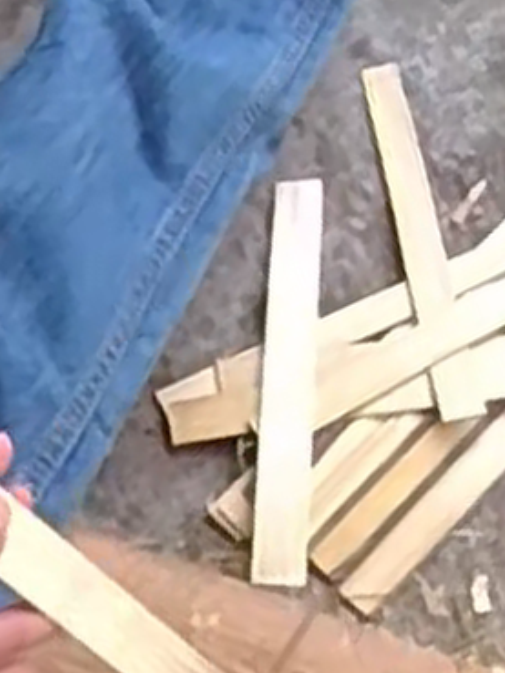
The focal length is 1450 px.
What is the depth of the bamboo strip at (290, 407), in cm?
71.3
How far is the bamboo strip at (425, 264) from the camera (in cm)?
76.2
